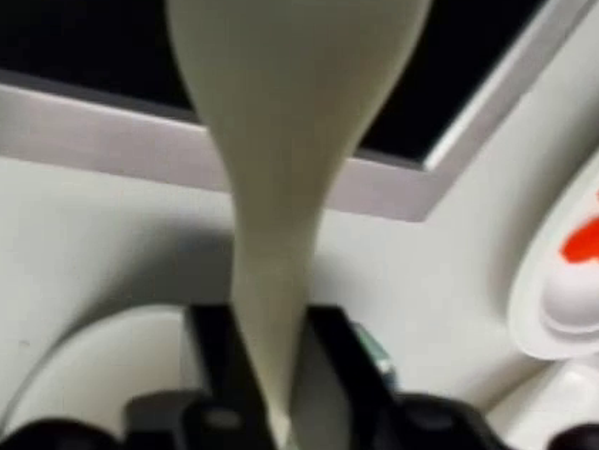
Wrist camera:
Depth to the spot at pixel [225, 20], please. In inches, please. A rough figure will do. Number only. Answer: 6
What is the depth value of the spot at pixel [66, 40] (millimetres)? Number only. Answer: 203
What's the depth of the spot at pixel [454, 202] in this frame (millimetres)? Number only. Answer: 323
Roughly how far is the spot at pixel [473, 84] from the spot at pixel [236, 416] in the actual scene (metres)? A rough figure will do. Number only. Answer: 0.18
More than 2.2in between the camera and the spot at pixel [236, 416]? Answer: yep
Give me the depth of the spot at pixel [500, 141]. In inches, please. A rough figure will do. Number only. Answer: 12
